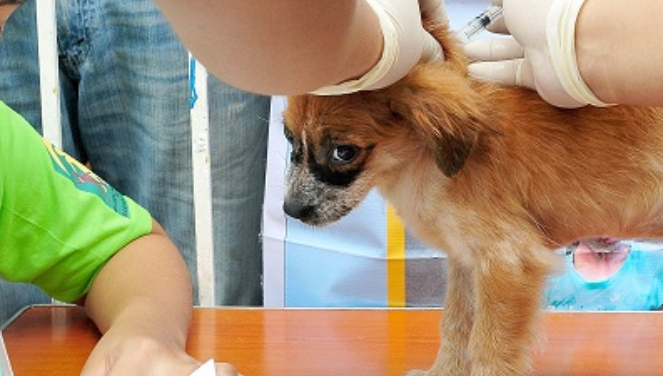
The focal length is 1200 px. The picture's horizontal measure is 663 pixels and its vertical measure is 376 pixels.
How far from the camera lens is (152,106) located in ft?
6.85

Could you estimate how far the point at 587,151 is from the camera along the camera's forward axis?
1.18m

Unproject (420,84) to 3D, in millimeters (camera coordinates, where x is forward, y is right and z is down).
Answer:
(1168, 87, -101)

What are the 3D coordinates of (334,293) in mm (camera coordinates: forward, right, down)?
(2353, 7, 206)

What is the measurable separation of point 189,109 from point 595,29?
1.14 metres

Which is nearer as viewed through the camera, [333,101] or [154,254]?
[333,101]

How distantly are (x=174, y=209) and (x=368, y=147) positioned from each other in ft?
3.26

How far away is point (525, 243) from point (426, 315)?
30cm

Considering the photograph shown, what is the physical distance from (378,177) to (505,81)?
0.54 feet

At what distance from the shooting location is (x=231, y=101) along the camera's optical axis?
212cm

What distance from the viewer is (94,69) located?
2.07 metres

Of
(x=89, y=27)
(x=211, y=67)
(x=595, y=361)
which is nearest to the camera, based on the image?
(x=211, y=67)

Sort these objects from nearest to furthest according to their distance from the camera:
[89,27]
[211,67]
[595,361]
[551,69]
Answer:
[211,67]
[551,69]
[595,361]
[89,27]

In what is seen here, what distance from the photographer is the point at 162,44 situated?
2045mm

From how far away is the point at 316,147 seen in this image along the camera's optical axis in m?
1.22

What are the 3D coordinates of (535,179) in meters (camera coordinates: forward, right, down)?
(1.19, 0.20, -0.01)

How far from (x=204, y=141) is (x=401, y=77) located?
0.92 m

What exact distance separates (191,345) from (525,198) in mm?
424

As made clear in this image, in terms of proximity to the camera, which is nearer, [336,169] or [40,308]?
[336,169]

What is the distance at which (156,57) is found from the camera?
205cm

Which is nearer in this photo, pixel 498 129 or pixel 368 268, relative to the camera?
pixel 498 129

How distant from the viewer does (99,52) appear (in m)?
2.05

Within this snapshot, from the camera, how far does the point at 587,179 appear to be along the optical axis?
3.89 feet
